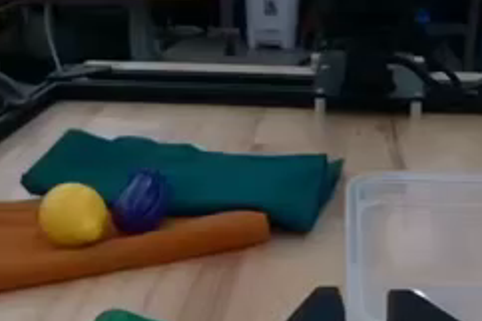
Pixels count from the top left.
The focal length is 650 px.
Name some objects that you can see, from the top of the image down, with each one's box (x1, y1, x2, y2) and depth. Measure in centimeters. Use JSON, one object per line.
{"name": "dark green cloth", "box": [22, 130, 343, 233], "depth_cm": 49.2}
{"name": "purple toy vegetable", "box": [112, 169, 169, 233], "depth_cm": 45.6}
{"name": "yellow toy lemon", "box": [38, 183, 112, 247], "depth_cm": 43.0}

